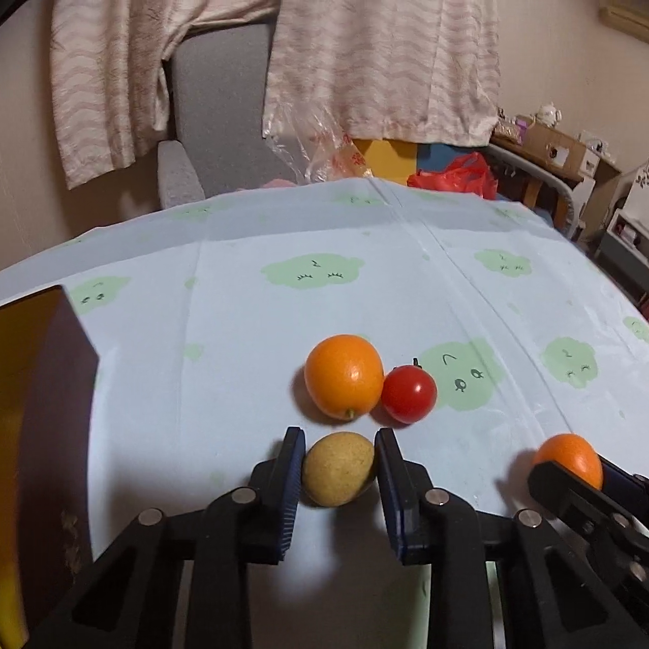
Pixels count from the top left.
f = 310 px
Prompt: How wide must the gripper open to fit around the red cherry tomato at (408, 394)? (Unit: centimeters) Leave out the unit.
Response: 2.6

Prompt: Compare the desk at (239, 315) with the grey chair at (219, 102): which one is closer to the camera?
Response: desk

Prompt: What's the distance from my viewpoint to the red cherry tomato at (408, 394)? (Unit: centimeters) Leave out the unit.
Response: 13.2

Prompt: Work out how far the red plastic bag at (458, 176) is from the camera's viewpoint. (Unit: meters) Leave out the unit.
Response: 0.663

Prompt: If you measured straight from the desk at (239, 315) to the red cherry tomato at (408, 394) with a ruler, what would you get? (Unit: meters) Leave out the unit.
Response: 0.111

